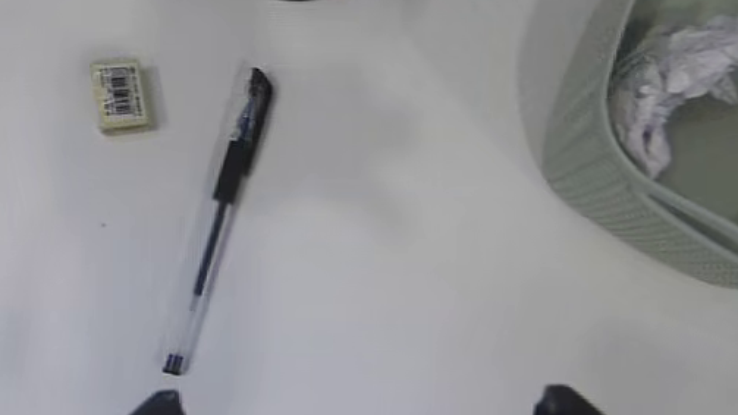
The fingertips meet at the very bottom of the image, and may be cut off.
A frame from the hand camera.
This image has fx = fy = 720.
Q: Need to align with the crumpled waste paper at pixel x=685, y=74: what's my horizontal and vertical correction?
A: right 14.9 centimeters / up 1.5 centimeters
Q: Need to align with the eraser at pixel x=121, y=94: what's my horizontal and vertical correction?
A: left 10.5 centimeters / up 0.4 centimeters
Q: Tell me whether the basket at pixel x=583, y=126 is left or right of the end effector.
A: right
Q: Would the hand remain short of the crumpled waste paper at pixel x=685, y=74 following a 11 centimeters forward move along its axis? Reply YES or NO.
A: YES
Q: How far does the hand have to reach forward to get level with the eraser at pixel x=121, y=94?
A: 23.8 centimeters
